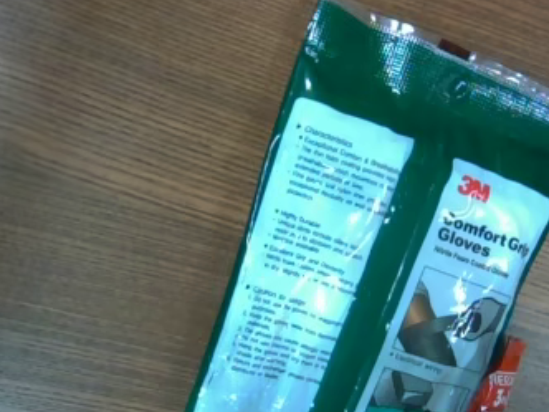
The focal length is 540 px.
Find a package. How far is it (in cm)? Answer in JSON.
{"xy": [420, 159], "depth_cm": 22.4}
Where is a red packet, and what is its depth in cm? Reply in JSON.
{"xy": [486, 409], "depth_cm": 24.8}
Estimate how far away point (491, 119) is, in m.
0.230
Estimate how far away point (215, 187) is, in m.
0.231
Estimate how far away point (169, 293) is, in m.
0.236
